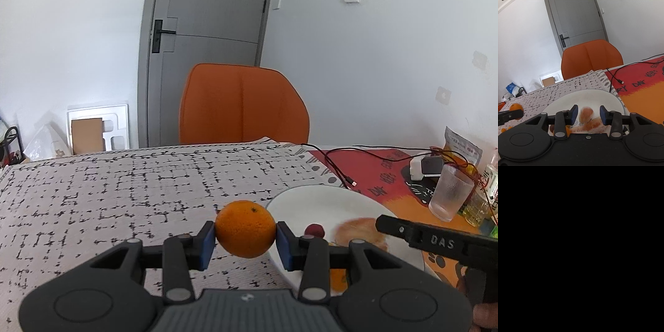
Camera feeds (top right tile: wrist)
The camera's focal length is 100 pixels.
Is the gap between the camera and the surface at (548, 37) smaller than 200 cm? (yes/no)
yes
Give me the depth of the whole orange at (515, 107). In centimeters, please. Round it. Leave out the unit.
17
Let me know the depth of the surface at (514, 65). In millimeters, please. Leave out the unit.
1584
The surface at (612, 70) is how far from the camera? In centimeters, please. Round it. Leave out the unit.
44
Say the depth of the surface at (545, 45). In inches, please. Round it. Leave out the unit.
59
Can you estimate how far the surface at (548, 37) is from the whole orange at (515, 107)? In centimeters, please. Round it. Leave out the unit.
160
